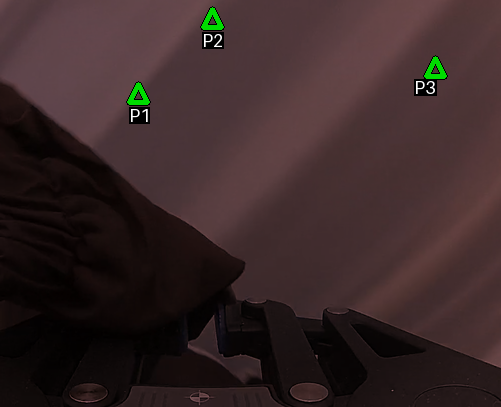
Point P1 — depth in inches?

15.1 inches.

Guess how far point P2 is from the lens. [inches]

14.2 inches.

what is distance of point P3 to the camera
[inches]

14.8 inches.

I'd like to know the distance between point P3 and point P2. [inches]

10.3 inches.

